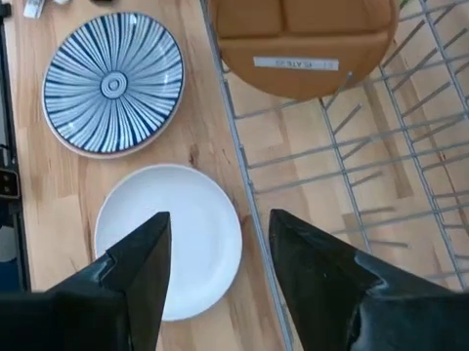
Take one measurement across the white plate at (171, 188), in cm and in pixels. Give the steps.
Actual size ≈ 19.8 cm
Edge pixels: (118, 184), (228, 287)
Apparent size = √((228 − 118)² + (287 − 184)²) = 151 px
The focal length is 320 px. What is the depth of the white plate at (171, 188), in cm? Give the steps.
Distance from the camera = focal length × actual size ÷ apparent size = 320 × 19.8 ÷ 151 = 42.0 cm
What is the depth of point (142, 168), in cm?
46.1
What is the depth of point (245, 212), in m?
0.421
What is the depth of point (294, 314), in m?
0.087
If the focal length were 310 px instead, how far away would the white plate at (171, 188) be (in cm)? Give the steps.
Distance from the camera = focal length × actual size ÷ apparent size = 310 × 19.8 ÷ 151 = 40.6 cm
